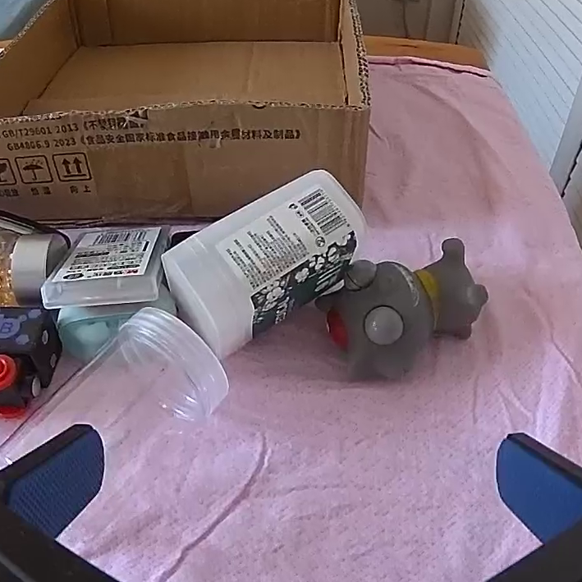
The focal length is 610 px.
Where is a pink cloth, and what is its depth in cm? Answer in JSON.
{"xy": [324, 488], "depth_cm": 24.5}
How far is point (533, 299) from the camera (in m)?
0.313
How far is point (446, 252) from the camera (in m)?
0.286
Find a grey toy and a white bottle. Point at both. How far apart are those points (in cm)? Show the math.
Grey toy: at (388, 309), depth: about 26.6 cm
White bottle: at (238, 276), depth: about 24.1 cm
Gap in the image plane: about 6.5 cm
Depth gap = 26.6 - 24.1 = 2.5 cm
Total distance = sqrt(gap in the image plane^2 + depth gap^2) = sqrt(6.5^2 + 2.5^2) = 7.0 cm
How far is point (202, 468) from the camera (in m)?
0.249
